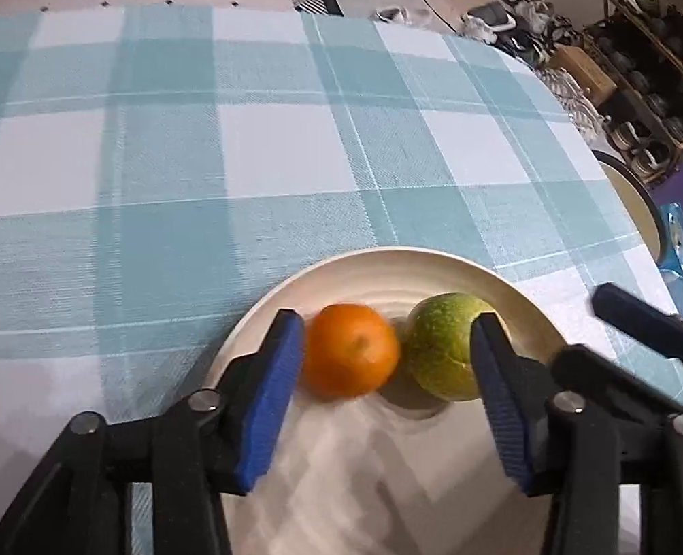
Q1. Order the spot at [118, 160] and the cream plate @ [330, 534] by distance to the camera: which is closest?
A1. The cream plate @ [330, 534], it seems.

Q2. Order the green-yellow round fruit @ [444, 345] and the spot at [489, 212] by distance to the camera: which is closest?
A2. The green-yellow round fruit @ [444, 345], it seems.

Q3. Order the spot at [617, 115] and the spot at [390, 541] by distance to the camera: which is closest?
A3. The spot at [390, 541], it seems.

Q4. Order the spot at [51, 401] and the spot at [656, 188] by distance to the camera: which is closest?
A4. The spot at [51, 401], it seems.

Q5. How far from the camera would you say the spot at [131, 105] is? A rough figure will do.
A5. Looks like 218 mm.

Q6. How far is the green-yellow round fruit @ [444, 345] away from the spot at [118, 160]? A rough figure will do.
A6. Around 191 mm, point to point.

